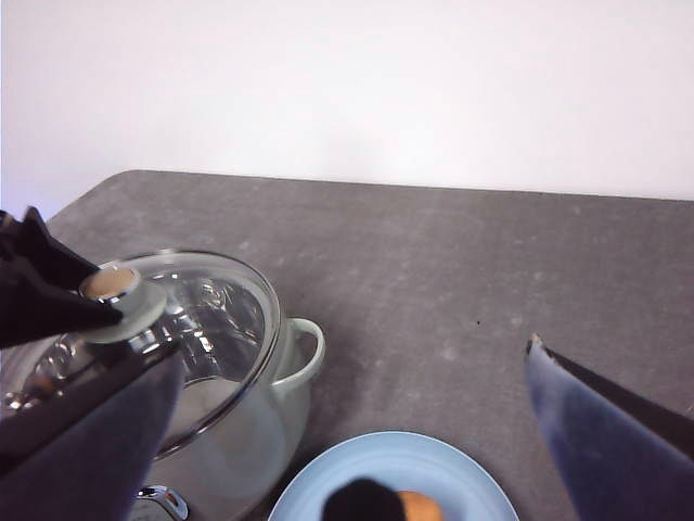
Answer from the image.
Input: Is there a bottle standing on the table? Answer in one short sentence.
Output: No, there is no bottle on the table.
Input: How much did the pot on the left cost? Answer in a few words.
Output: Can't tell from the photo.
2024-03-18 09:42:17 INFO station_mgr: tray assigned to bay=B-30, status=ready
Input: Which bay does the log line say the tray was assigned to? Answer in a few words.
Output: Bay B-30
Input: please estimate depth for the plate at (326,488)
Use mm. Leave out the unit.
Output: 418
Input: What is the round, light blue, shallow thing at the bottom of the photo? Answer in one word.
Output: Plate
